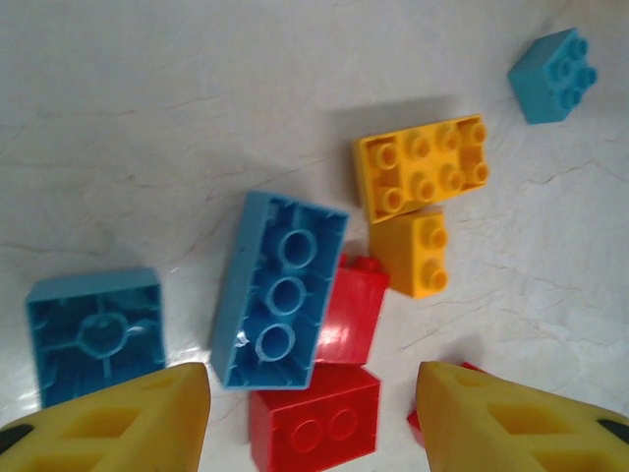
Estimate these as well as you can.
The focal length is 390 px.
[INFO] the blue square lego seen at x=551, y=78 along-axis offset from the fingertips (cm): 13
[INFO] the red lego seen at x=311, y=430 along-axis offset from the fingertips (cm): 3
[INFO] lateral move to align with the blue square lego seen at x=551, y=78 (cm): 12 to the right
